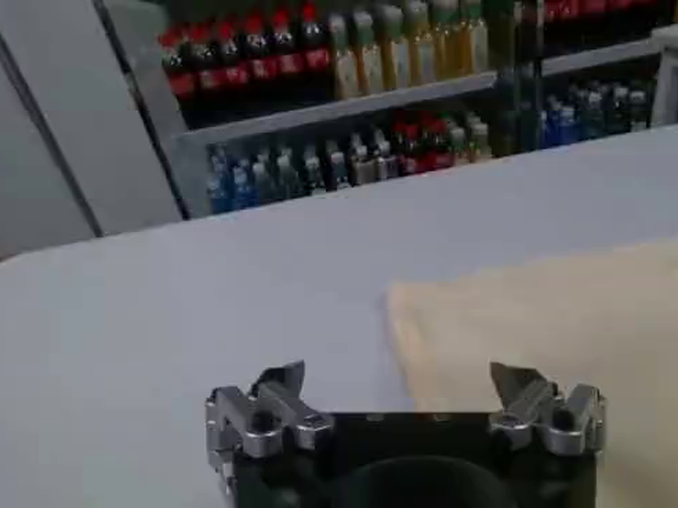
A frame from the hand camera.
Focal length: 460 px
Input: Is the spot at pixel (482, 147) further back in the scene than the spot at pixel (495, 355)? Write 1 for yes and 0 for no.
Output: 1
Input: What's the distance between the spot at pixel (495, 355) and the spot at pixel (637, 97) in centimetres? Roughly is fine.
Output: 136 centimeters
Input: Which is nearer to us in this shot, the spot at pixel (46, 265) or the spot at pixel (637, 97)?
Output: The spot at pixel (46, 265)
